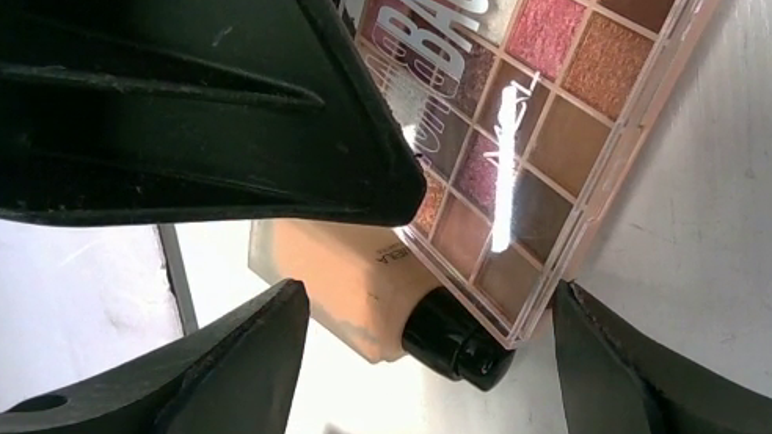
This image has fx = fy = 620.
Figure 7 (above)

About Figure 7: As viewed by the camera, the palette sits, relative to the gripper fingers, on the right.
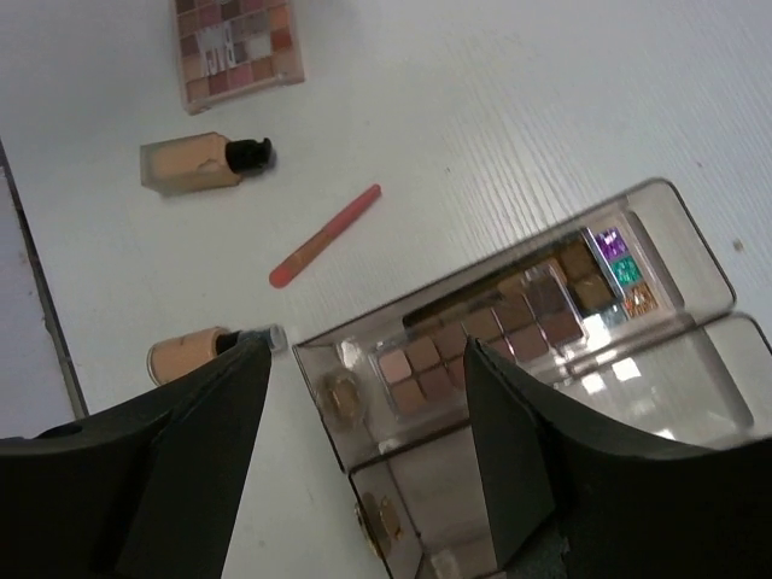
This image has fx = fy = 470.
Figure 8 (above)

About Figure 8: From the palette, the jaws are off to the right as seen in the photo.
